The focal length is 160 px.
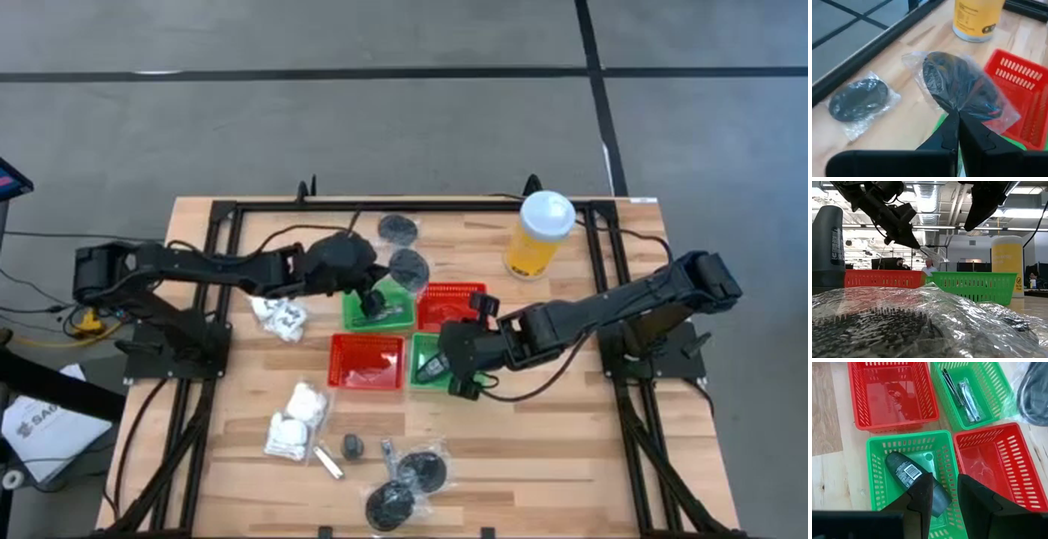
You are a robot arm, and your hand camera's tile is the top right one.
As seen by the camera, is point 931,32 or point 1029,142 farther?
point 931,32

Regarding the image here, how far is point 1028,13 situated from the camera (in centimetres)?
44.1

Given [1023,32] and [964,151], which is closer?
[964,151]

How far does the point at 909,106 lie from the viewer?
283mm

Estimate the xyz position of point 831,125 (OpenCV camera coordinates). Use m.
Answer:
(-0.155, 0.059, 0.265)

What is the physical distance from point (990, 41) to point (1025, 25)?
13.7cm

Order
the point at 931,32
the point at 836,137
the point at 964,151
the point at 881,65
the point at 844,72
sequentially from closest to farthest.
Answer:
the point at 964,151 < the point at 836,137 < the point at 844,72 < the point at 881,65 < the point at 931,32

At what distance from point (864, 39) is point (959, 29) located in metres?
1.54

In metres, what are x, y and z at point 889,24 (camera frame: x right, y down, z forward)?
(-0.448, -0.717, 1.835)

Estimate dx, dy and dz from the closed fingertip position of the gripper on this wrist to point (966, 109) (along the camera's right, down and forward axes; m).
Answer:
(0.009, -0.003, 0.023)

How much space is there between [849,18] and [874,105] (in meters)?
2.00

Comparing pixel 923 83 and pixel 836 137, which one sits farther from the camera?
pixel 836 137

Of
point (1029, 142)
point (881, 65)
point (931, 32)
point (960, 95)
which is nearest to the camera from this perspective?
point (960, 95)

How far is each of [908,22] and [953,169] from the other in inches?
16.55

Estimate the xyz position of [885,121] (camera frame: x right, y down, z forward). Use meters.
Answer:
(-0.072, 0.054, 0.267)

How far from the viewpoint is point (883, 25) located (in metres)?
1.83

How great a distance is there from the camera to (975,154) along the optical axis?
0.07m

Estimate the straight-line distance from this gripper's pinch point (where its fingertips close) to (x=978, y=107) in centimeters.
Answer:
3.5

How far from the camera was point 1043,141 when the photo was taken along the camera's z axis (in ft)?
0.60

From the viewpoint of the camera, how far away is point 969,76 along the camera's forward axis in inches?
5.76

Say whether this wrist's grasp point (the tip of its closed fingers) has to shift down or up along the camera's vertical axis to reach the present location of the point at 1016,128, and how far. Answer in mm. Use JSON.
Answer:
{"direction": "down", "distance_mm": 47}

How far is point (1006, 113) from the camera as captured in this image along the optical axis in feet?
0.47

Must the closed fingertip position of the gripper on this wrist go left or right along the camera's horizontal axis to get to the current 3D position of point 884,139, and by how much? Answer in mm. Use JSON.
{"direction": "left", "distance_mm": 90}

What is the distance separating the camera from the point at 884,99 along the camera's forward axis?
0.29 meters

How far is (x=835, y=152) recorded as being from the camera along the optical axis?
241mm

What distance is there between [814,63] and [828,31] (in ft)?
1.48

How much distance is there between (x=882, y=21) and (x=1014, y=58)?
1880mm
